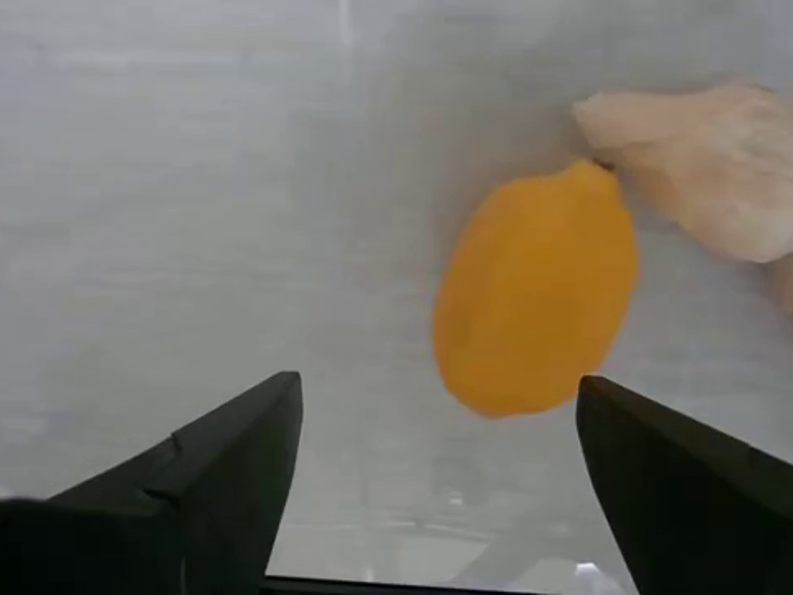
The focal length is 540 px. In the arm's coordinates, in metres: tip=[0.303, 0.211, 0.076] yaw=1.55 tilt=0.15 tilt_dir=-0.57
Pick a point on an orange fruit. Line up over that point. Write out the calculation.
Orange fruit: at (539, 290)
Spot straight below the gripper: (445, 299)
Error right in the image ≈ 0.023 m
Error up in the image ≈ 0.008 m
Image right, in the arm's axes = (cos(yaw), sin(yaw)) = (cos(1.55), sin(1.55)) = (0.021, 1.000)
Image up, in the arm's axes = (-sin(yaw), cos(yaw)) = (-1.000, 0.021)
Move = error right × image right + error up × image up = 0.023 × (0.021, 1.000) + 0.008 × (-1.000, 0.021) = (-0.008, 0.023) m
New position = tip + move = (0.303, 0.211) + (-0.008, 0.023) = (0.295, 0.234) m
Length of the move = √((-0.008)² + 0.023²) = 0.024 m
Lined up to begin with (within 0.02 m)? 0.024 ≥ 0.02, so no
